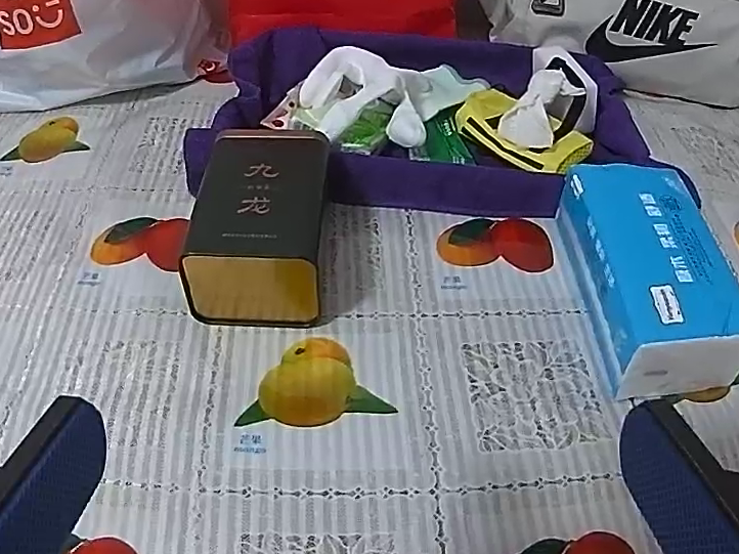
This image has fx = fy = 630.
The purple cloth tray at (x=477, y=185) sits, compared with the grey Nike pouch, to the left in the photo.
To place the dark tea tin at (x=262, y=231) at the grey Nike pouch, the robot would have to move it horizontally to the right in the image.
The way the grey Nike pouch must go, vertically in the frame, to land at the dark tea tin at (x=262, y=231) is down.
depth from camera, the dark tea tin at (x=262, y=231) vs the grey Nike pouch: closer
Vertical direction in the photo, the purple cloth tray at (x=477, y=185) to the grey Nike pouch: up.
